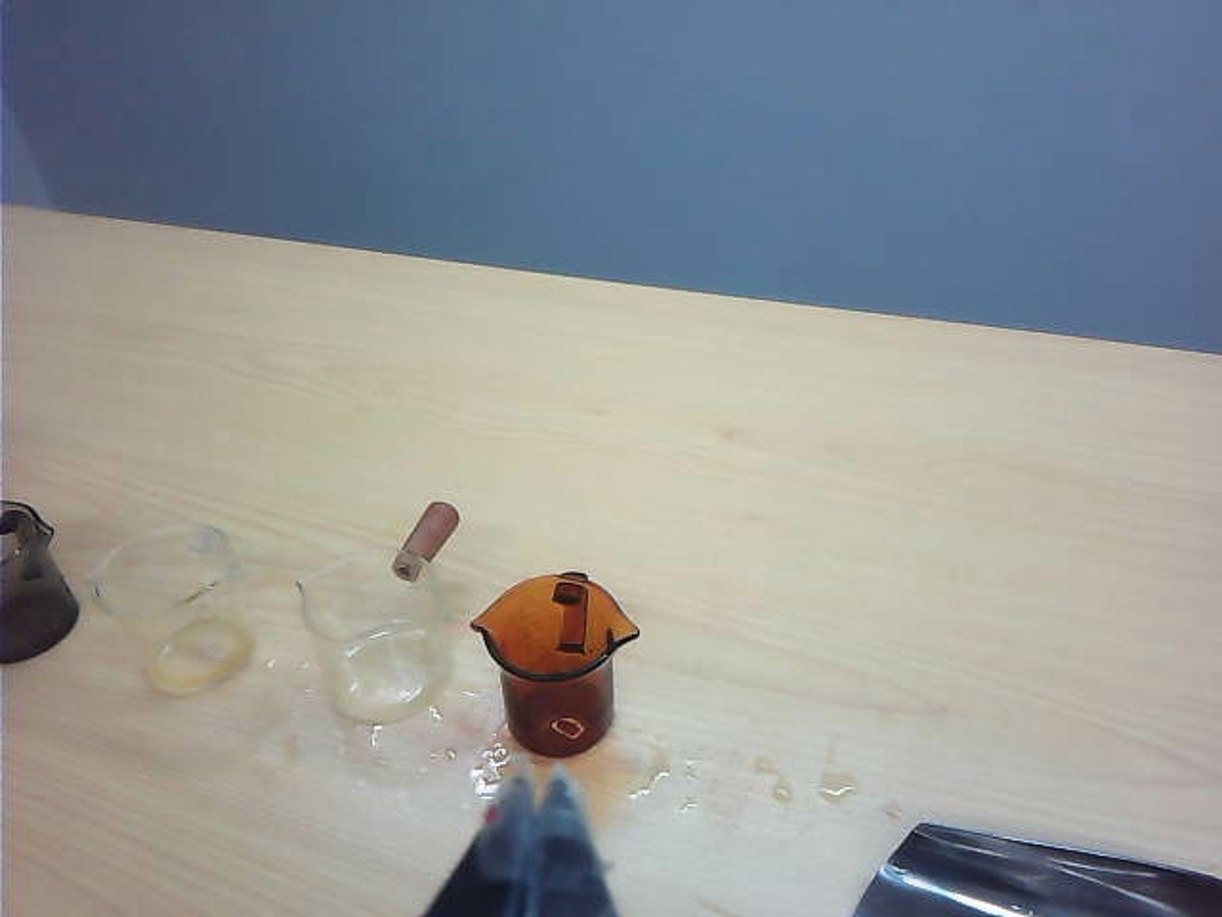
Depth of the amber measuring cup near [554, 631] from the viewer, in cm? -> 40 centimeters
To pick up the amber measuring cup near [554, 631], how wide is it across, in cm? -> 6 centimeters
